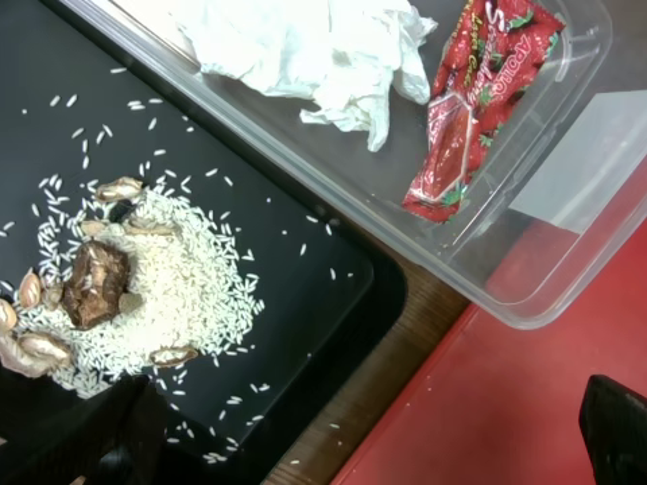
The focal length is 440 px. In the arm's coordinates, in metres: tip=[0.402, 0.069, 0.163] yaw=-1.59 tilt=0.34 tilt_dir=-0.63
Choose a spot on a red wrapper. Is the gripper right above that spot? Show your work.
Red wrapper: at (502, 42)
Going straight down, the gripper lands at: (310, 246)
Gap right in the image ≈ 0.103 m
Gap up in the image ≈ 0.115 m
Image right, in the arm's axes = (cos(yaw), sin(yaw)) = (cos(-1.59), sin(-1.59)) = (-0.019, -1.000)
Image up, in the arm's axes = (-sin(yaw), cos(yaw)) = (1.000, -0.019)
Move = gap right · image right + gap up · image up = 0.103 · (-0.019, -1.000) + 0.115 · (1.000, -0.019) = (0.113, -0.105) m
Target = tip + move = (0.402, 0.069) + (0.113, -0.105) = (0.515, -0.036) m
Length of the move = √(0.113² + (-0.105)²) = 0.154 m
Lined up (within 0.02 m)? 0.154 ≥ 0.02, so no
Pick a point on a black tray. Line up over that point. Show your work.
Black tray: at (19, 58)
Going straight down, the gripper lands at: (310, 246)
Gap right in the image ≈ -0.144 m
Gap up in the image ≈ 0.099 m
Image right, in the arm's axes = (cos(yaw), sin(yaw)) = (cos(-1.59), sin(-1.59)) = (-0.019, -1.000)
Image up, in the arm's axes = (-sin(yaw), cos(yaw)) = (1.000, -0.019)
Move = gap right · image right + gap up · image up = -0.144 · (-0.019, -1.000) + 0.099 · (1.000, -0.019) = (0.102, 0.142) m
Target = tip + move = (0.402, 0.069) + (0.102, 0.142) = (0.504, 0.211) m
Length of the move = √(0.102² + 0.142²) = 0.175 m
Lined up to begin with (within 0.02 m)? 0.175 ≥ 0.02, so no
